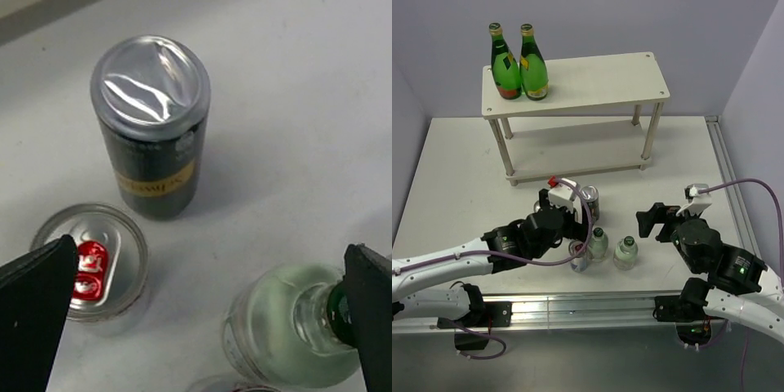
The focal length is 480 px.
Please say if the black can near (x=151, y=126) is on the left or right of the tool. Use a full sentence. Relative to my fingers, the black can near (x=151, y=126) is on my left.
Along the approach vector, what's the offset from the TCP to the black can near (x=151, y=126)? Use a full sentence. Measured along the approach axis, the fingertips are short of the black can near (x=151, y=126) by 8.0 cm.
